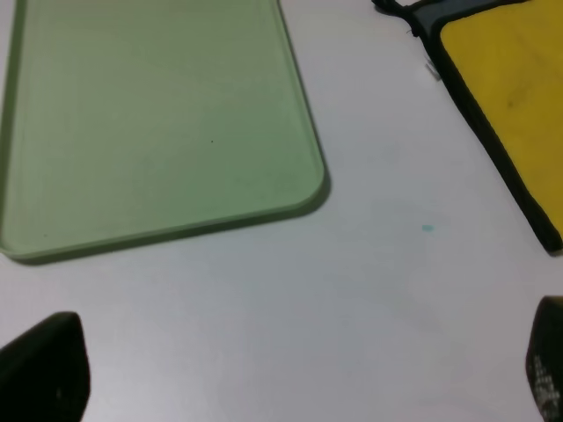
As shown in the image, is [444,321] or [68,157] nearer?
[444,321]

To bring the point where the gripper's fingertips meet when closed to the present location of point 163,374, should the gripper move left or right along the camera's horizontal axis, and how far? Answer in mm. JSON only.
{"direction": "left", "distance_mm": 88}

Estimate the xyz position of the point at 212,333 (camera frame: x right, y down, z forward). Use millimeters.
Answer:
(-53, 85, 382)

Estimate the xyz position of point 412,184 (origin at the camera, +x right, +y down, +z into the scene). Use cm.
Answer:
(10.4, -2.5, 44.0)

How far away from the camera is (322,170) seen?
1.433ft

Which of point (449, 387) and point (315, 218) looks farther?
point (315, 218)

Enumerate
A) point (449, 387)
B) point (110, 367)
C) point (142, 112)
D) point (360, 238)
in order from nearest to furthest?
point (110, 367)
point (449, 387)
point (360, 238)
point (142, 112)

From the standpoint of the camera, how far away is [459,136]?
1.523ft

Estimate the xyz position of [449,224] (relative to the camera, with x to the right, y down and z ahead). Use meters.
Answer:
(0.128, 0.008, 0.419)

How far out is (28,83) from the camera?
1.690 feet

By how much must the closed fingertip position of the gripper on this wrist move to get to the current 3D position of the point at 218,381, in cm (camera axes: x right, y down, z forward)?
(-4.9, 8.3, 24.0)

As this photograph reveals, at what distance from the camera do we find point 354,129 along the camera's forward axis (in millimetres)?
473

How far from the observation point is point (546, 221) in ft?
1.338

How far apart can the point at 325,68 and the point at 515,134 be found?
18.2 cm

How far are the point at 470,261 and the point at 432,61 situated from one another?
0.691ft

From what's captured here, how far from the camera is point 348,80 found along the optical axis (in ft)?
1.656

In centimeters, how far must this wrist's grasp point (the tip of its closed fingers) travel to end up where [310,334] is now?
26.0

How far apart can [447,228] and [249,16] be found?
302 millimetres

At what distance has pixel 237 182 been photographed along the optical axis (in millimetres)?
446

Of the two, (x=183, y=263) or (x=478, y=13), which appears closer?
(x=183, y=263)

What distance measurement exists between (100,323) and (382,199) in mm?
235

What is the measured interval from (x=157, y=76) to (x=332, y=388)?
33.2cm

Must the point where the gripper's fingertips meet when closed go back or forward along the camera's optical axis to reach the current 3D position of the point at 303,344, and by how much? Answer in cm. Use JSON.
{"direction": "forward", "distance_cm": 25.1}

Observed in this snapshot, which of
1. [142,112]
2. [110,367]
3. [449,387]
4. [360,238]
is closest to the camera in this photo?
[110,367]

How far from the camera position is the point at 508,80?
48.0 cm

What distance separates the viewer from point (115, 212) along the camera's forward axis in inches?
17.19

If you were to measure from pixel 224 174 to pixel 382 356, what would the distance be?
19.5cm
